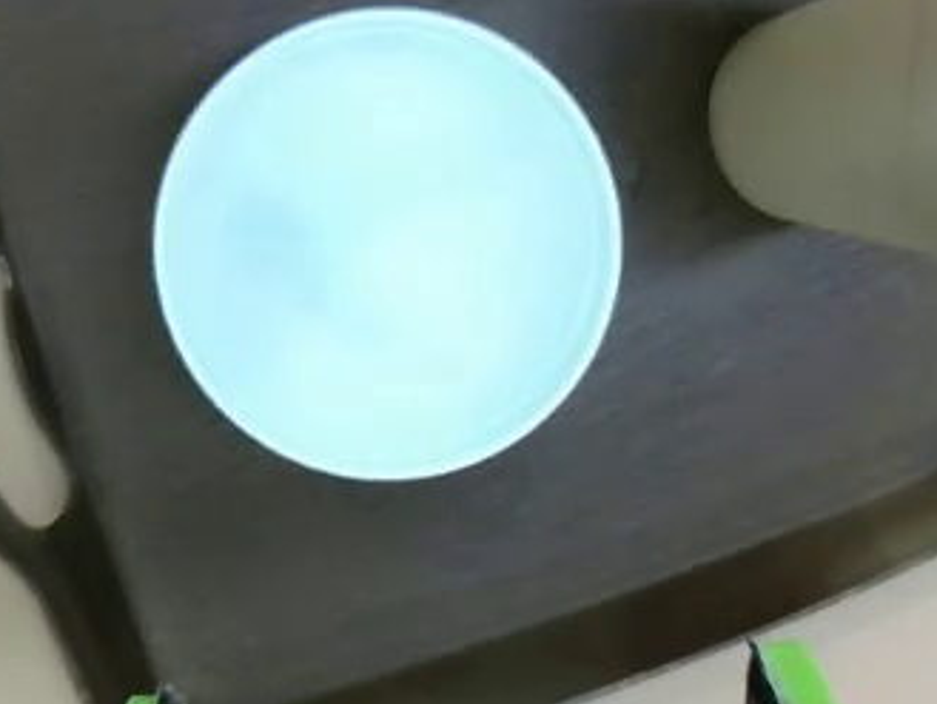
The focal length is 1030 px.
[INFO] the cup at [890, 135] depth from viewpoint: 218 mm
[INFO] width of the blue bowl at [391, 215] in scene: 129 mm
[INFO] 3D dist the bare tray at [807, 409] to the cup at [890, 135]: 155 mm
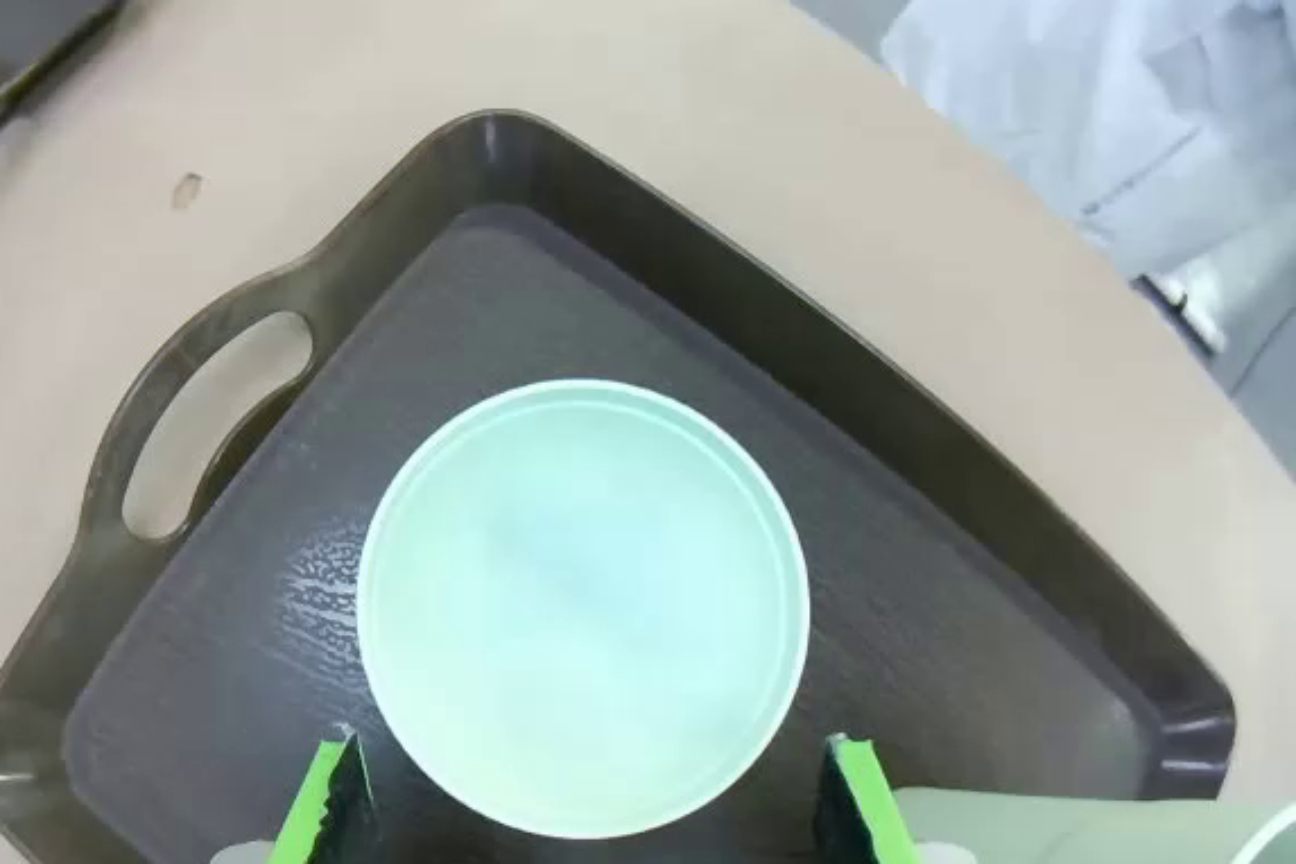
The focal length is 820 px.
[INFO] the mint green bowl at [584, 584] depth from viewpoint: 223 mm
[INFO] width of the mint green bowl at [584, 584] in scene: 112 mm
